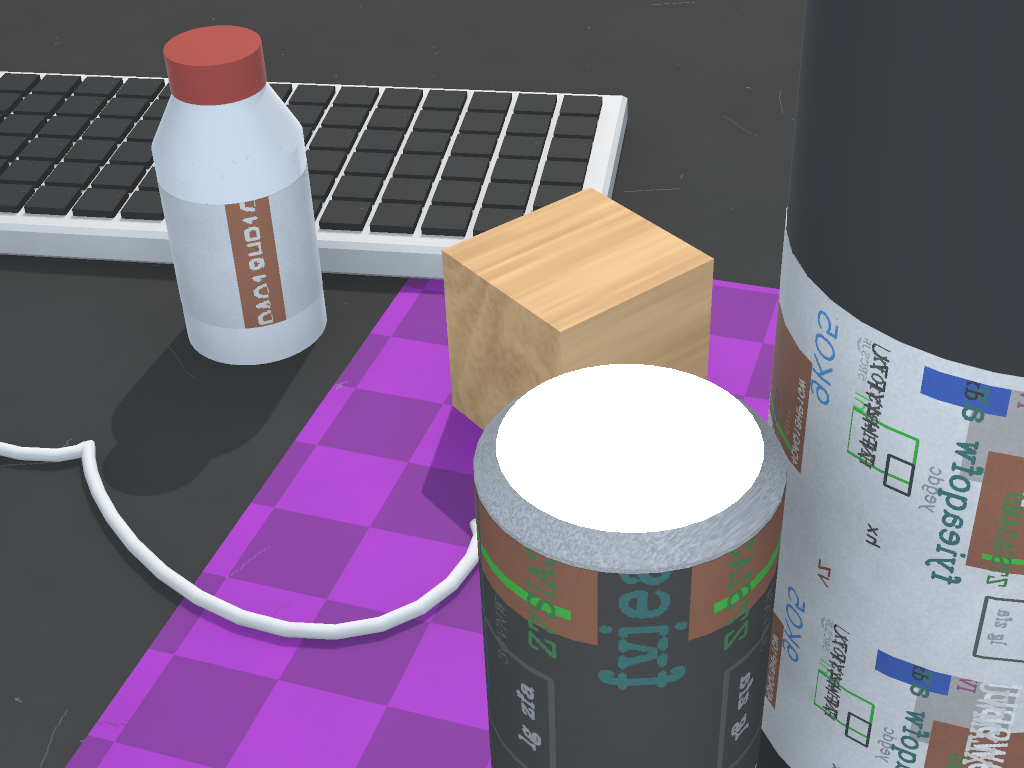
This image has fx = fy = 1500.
The block at (570, 301) sits forty-two centimetres from the camera.
As far as I can tell, the surface at (710, 300) is forty-five centimetres from the camera.
From the viewpoint of this photo, the keyboard at (361, 162) is fifty-eight centimetres away.
The distance between the lens and the bottle at (237, 202) is forty-seven centimetres.
Comparing how far the surface at (976, 566) and the surface at (21, 454) are from the camera, the farther is the surface at (21, 454).
